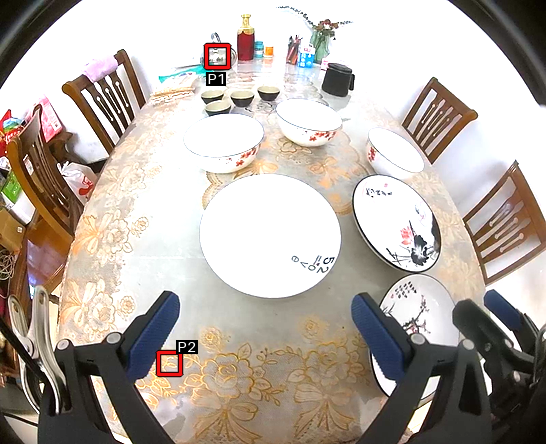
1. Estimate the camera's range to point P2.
0.194 m
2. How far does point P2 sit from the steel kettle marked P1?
0.921 m
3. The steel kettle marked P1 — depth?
0.577 m
